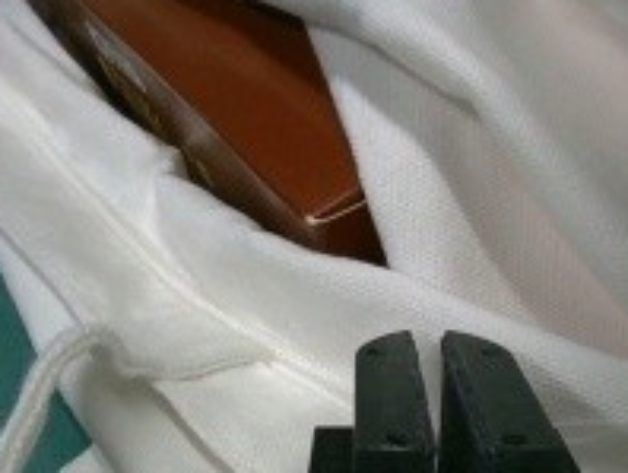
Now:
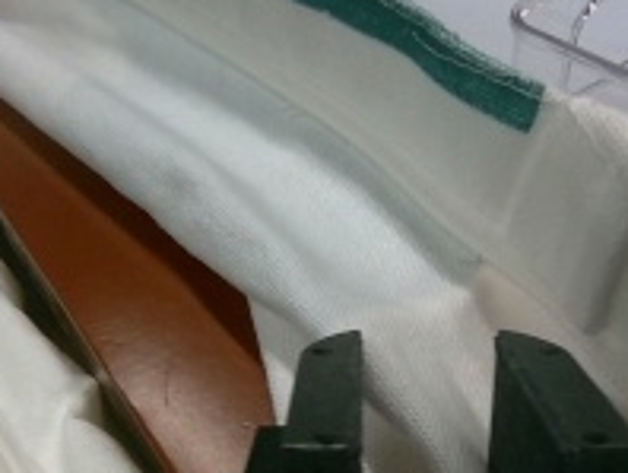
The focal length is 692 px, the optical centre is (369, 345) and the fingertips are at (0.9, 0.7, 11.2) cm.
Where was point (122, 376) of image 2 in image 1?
[212, 119]
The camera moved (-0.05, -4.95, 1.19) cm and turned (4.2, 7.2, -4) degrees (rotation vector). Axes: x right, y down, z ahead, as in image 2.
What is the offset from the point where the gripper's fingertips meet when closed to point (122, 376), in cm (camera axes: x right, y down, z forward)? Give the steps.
Same point in image 1: (212, 119)
Lens distortion: small
With the camera's turn undone = (212, 119) rotated by (-4.2, -7.2, 4) degrees = (137, 153)
Shift in y = 153 - 376 = -223 px
Pixels from centre = 153 - 345 = -192 px
Depth = (focal length * move down - pixels from centre * move ahead) / shift = (692 * (-4.95) - (-192) * 1.19) / (-223) = (-3425.4 - (-228.48)) / (-223) = -3196.92 / (-223) = 14.3 cm
Right of the camera = (x - centre x) * depth / focal length = (122 - 369) * 14.3 / 692 = -5.1 cm
Down from the camera = (y - centre y) * depth / focal length = (376 - 345) * 14.3 / 692 = 0.6 cm
From the fingertips = (right, down, depth) - fingertips = (-5.1, 0.6, 14.3) - (0.9, 0.7, 11.2) = (-6.0, -0.1, 3.1) cm
Between the fingers? no
